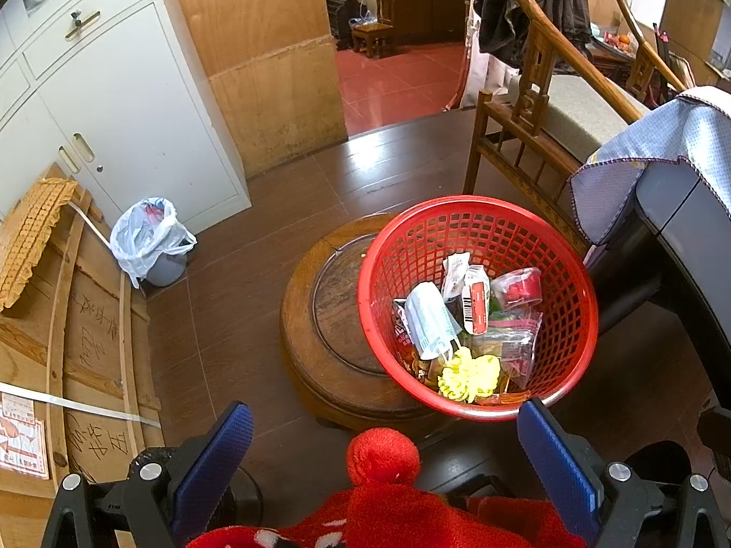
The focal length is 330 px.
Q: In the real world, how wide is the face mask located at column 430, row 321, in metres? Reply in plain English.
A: The width of the face mask located at column 430, row 321 is 0.042 m.
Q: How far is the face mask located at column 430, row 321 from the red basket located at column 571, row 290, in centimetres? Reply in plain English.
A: Taking depth into account, the face mask located at column 430, row 321 and the red basket located at column 571, row 290 are 13.5 cm apart.
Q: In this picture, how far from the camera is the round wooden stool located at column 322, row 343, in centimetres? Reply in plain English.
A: The distance from the camera to the round wooden stool located at column 322, row 343 is 41.8 cm.
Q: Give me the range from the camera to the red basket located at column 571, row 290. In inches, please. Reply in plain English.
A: Seen from the camera, the red basket located at column 571, row 290 lies at a depth of 10.4 in.
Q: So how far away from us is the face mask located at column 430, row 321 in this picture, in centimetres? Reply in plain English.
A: From the viewpoint of this photo, the face mask located at column 430, row 321 is 28.2 cm away.
